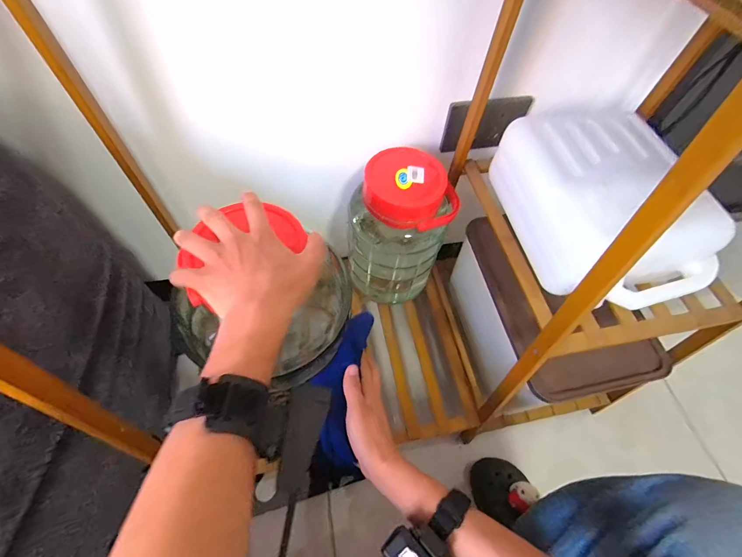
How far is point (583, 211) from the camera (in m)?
0.39
